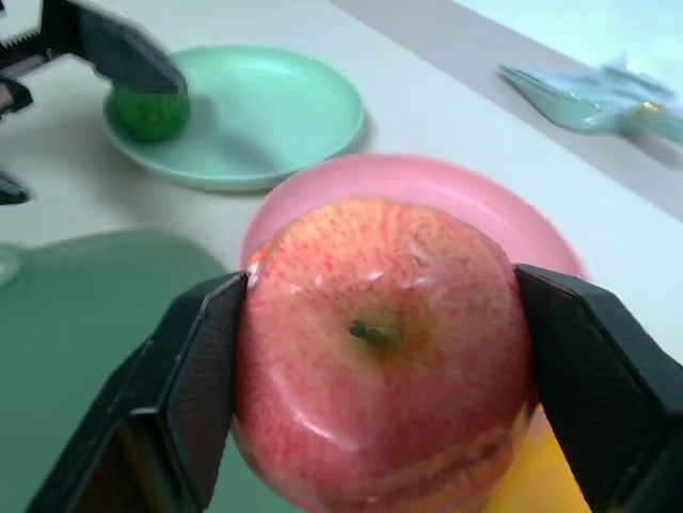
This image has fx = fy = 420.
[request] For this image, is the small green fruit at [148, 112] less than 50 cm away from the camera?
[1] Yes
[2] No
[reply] [1]
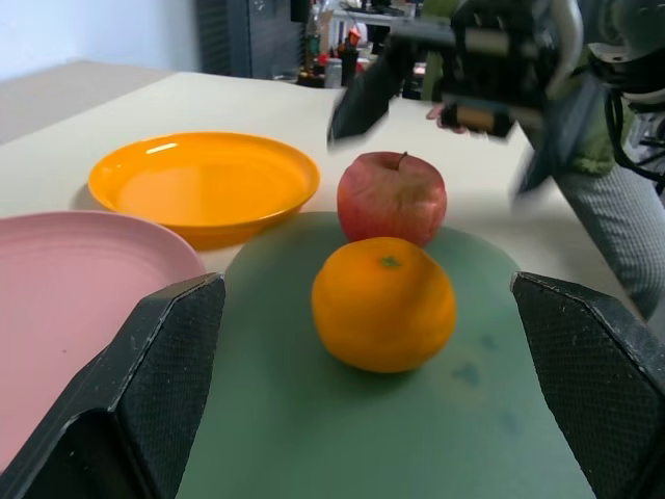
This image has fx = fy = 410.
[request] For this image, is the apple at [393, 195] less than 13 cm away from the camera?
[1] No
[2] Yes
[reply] [1]
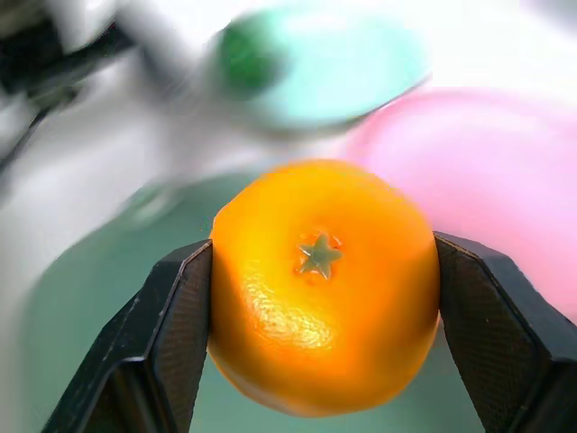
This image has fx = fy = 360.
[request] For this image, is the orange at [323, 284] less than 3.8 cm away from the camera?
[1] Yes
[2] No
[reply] [2]
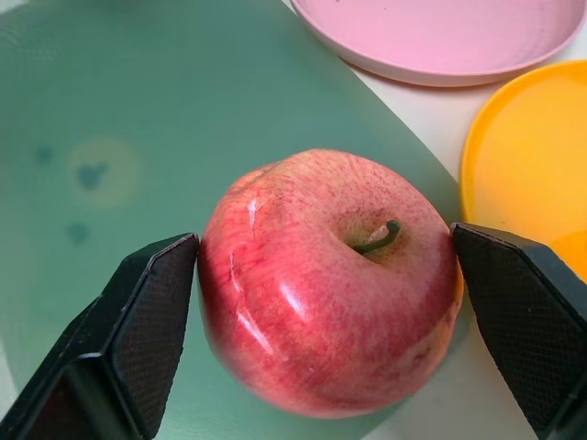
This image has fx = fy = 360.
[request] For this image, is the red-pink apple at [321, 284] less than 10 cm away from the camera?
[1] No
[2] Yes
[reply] [2]
